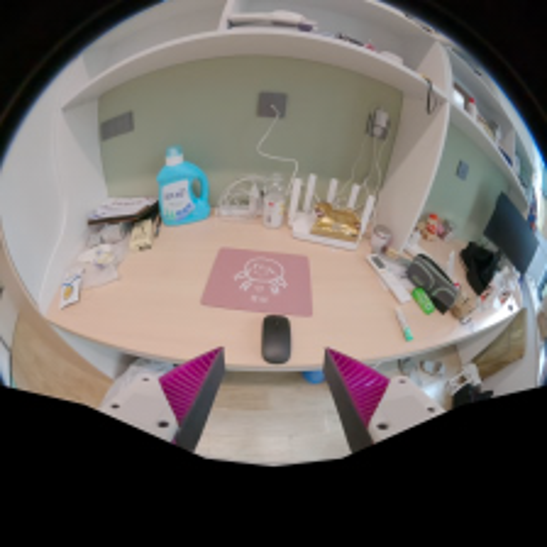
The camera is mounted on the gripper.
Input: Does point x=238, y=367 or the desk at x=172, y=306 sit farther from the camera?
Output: The desk at x=172, y=306
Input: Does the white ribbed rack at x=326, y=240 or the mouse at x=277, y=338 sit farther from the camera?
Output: The white ribbed rack
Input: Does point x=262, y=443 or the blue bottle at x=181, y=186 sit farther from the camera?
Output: Point x=262, y=443
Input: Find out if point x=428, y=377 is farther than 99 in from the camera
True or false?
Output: False
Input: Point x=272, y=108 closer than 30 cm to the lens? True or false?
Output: False
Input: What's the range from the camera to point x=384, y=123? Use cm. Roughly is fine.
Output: 51 cm
